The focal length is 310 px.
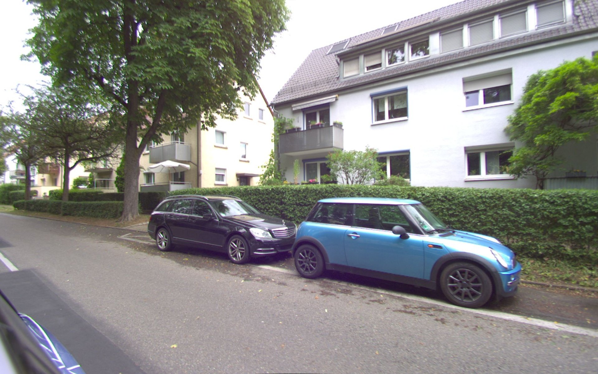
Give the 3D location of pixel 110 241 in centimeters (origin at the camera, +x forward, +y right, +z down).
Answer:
(1030, -611, 177)

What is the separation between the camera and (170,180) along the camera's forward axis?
2247cm

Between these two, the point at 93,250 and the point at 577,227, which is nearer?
the point at 577,227

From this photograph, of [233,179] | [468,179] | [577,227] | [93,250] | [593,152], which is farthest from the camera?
[233,179]

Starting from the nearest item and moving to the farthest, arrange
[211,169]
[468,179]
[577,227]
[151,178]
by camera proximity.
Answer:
[577,227] < [468,179] < [211,169] < [151,178]

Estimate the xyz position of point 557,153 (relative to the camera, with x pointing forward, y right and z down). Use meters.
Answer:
(11.29, 9.55, -1.16)

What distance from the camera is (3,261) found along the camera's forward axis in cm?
713

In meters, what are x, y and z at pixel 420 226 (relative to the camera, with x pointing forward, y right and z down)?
(4.49, 1.82, 0.57)

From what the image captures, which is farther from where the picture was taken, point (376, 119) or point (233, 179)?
point (233, 179)

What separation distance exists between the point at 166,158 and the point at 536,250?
22587mm

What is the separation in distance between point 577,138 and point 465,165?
13.2 feet

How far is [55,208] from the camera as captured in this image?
813 inches

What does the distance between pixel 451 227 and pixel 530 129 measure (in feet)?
31.7

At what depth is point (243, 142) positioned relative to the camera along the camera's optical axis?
2670cm

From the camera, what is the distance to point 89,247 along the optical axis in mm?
8993

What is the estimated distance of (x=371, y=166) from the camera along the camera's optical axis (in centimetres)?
1292

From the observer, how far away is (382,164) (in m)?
13.3

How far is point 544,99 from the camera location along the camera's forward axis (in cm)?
996

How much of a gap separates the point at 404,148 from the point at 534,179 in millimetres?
5015

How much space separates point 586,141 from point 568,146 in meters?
0.49

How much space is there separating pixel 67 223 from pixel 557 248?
20.8 meters

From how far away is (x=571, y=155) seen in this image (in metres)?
11.1

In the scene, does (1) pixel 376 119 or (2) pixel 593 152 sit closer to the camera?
(2) pixel 593 152
